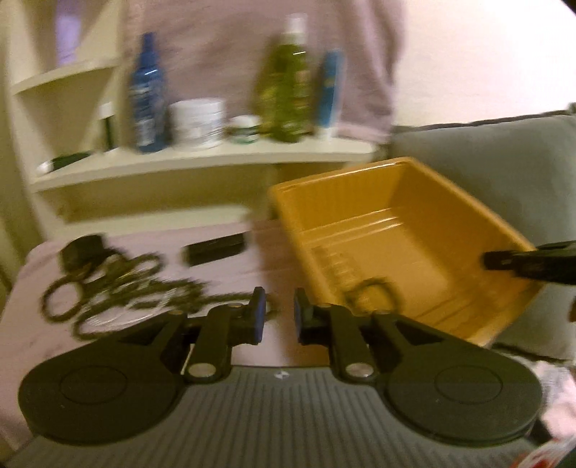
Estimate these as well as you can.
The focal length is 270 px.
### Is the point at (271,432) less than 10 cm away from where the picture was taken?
Yes

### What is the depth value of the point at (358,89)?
About 36.9 cm

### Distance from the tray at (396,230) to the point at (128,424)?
About 37.1 cm

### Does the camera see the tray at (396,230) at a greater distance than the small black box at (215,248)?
Yes

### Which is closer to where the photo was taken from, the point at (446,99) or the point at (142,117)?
The point at (142,117)

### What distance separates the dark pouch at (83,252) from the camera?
About 23.6 cm

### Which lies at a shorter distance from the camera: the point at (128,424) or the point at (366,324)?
The point at (128,424)

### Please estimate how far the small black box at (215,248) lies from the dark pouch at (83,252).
About 15.6 cm

